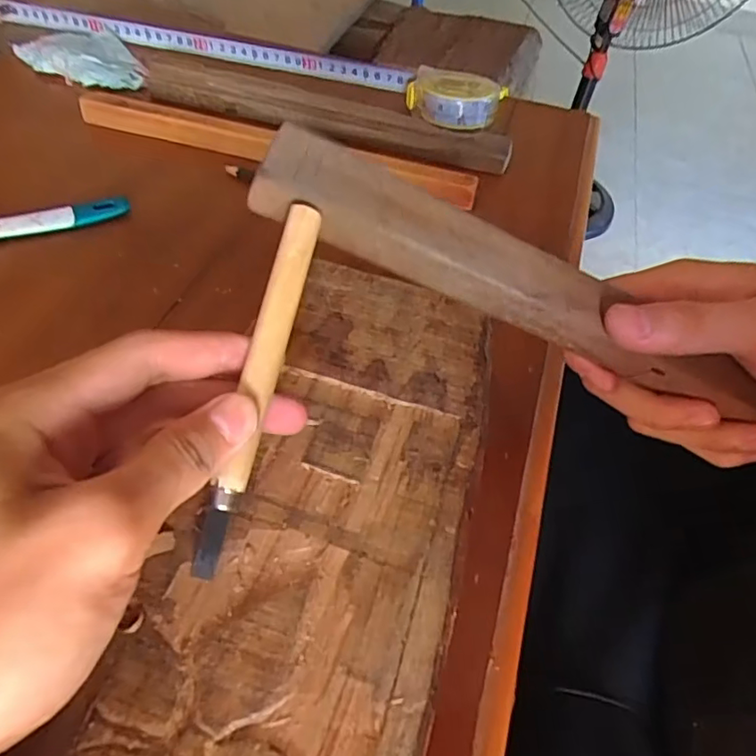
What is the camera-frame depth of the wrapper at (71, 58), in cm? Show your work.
Opposite edges: (22, 62), (140, 62)
Physical span across the view: about 10.0 cm
Span in the image = 140 - 22 = 118 px
Focal length: about 570 px
Depth = focal length * physical span / span in the image = 570 * 10.0 / 118 = 48.3 cm
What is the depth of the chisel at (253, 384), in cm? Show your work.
Opposite edges: (308, 205), (201, 580)
Physical span across the view: about 12.8 cm
Span in the image = sqrt((308 - 201)^2 + (580 - 205)^2) = 390 px
Depth = focal length * physical span / span in the image = 570 * 12.8 / 390 = 18.7 cm
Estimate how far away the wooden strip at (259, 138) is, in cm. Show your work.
Opposite edges: (79, 108), (477, 194)
Physical span across the view: about 28.7 cm
Span in the image = sqrt((477 - 79)^2 + (194 - 108)^2) = 407 px
Depth = focal length * physical span / span in the image = 570 * 28.7 / 407 = 40.2 cm
